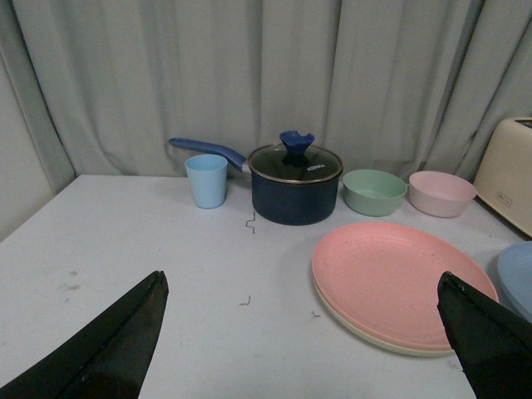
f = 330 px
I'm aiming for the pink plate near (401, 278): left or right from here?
right
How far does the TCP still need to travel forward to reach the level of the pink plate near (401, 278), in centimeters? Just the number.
27
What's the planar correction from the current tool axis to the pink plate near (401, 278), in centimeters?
right 18, then down 25
